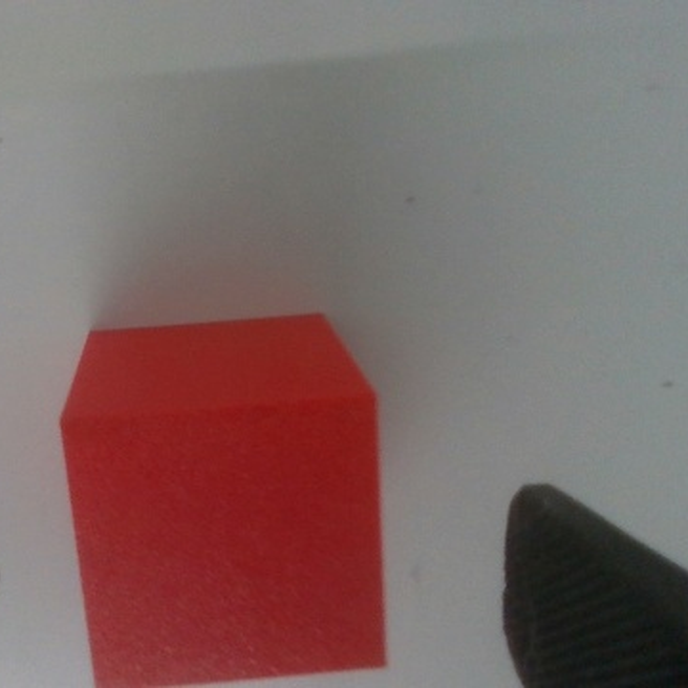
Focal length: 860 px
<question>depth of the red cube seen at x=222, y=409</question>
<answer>0.124 metres</answer>
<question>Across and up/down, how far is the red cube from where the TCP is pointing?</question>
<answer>0.005 metres left, 0.017 metres up</answer>
